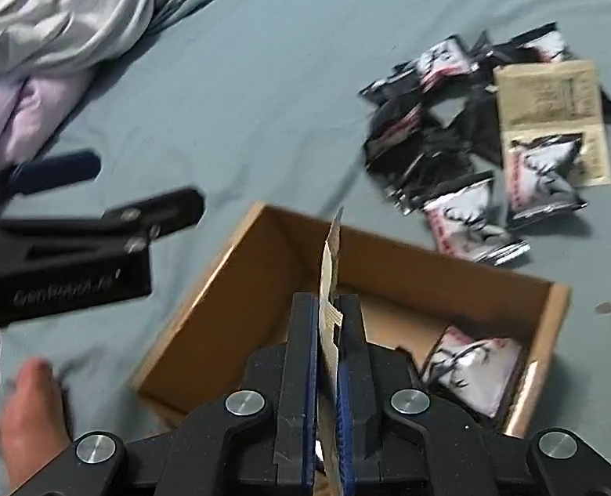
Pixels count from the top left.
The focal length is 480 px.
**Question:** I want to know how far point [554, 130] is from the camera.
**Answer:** Around 12.2 inches

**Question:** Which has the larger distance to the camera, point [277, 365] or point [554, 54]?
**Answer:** Point [554, 54]

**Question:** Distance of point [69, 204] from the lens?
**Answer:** Around 19.6 inches

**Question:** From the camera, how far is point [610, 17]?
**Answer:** Around 14.8 inches

